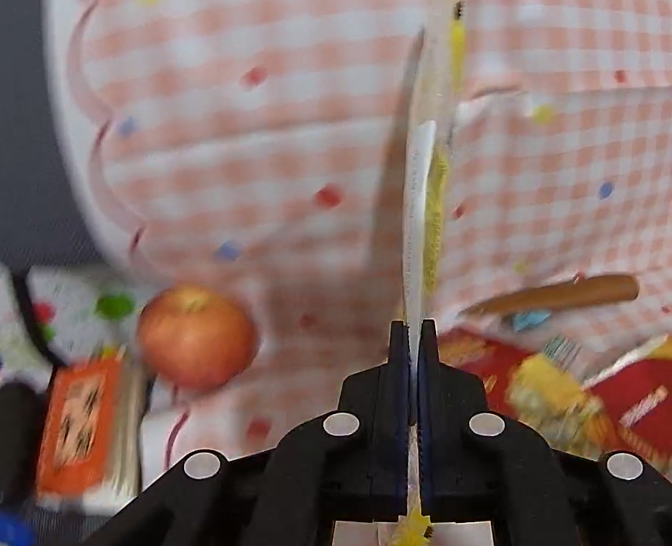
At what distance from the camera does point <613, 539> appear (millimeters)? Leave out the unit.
50
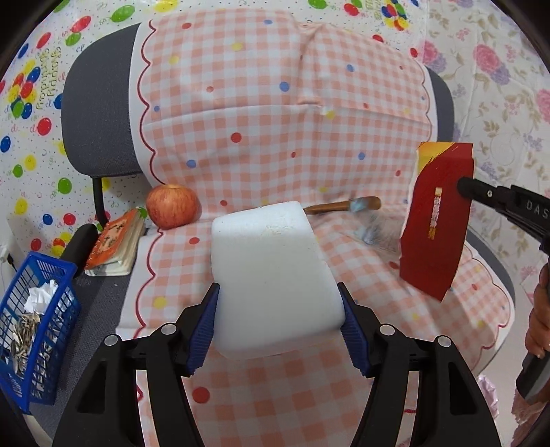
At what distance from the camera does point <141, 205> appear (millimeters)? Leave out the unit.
441
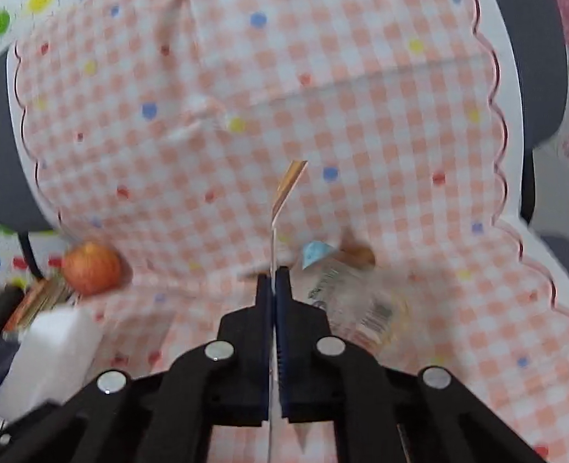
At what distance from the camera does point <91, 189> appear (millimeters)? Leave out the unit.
341
